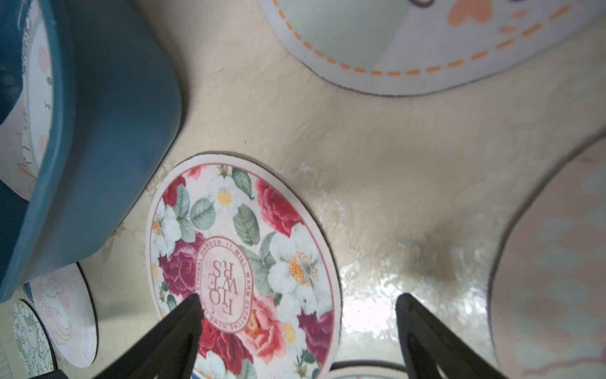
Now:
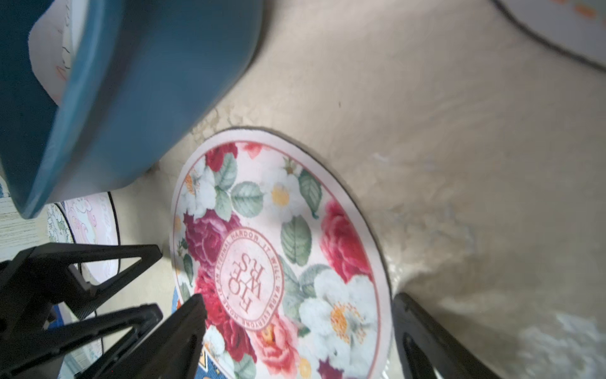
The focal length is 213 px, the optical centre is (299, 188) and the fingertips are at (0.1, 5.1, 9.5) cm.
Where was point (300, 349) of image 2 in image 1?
[281, 317]
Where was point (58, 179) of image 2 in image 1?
[33, 251]
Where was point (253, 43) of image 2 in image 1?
[178, 113]
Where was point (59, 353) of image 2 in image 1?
out of view
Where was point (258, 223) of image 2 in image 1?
[216, 228]
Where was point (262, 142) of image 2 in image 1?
[200, 163]
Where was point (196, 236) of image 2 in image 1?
[172, 272]
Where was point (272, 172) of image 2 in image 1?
[213, 182]
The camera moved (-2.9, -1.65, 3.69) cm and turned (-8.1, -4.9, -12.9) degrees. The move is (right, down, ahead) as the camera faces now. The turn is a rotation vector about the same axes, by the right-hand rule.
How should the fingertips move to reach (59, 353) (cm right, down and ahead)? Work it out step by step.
In image 1: out of view, so can't triangulate
Estimated depth ~ 12.6 cm
Right of the camera ~ -14.2 cm
Down from the camera ~ 9.2 cm
From the fingertips = (right, down, depth) - fingertips = (-14.2, 9.2, 12.6) - (0.1, 5.1, 9.5) = (-14.3, 4.1, 3.1) cm
Would the fingertips close on that exact spot? no
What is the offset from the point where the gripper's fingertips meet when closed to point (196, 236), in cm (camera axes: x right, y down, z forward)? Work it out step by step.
In image 1: (172, 272)
Lens distortion: small, but non-square pixels can throw off triangulation
Estimated depth ~ 17.3 cm
Right of the camera ~ -8.4 cm
Down from the camera ~ 3.6 cm
From the fingertips = (right, down, depth) - fingertips = (-8.4, 3.6, 17.3) - (0.1, 5.1, 9.5) = (-8.5, -1.5, 7.8) cm
Would the fingertips close on that exact spot? no
